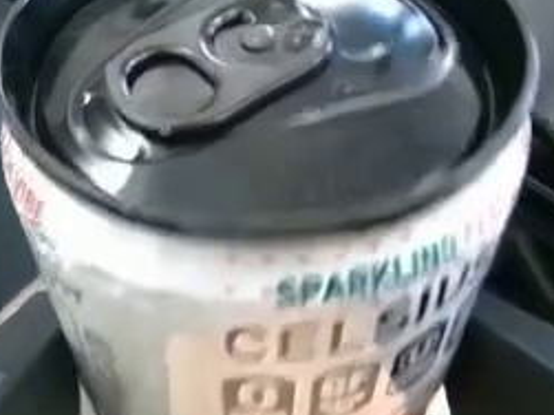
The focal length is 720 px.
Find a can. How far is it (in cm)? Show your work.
Pixel: (265, 146)
Opposite edges: (62, 321), (529, 146)
Size in the image = √((529 − 62)² + (321 − 146)²) = 499 px
Actual size ≈ 5.2 cm
Depth = focal length × actual size ÷ size in the image = 720 × 5.2 ÷ 499 = 7.5 cm
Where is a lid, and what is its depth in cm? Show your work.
Pixel: (265, 98)
Opposite edges: (38, 100), (488, 87)
Size in the image = √((488 − 38)² + (100 − 87)²) = 450 px
Actual size ≈ 4.8 cm
Depth = focal length × actual size ÷ size in the image = 720 × 4.8 ÷ 450 = 7.7 cm
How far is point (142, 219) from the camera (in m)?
0.064
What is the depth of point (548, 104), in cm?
11.1
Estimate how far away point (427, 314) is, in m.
0.074
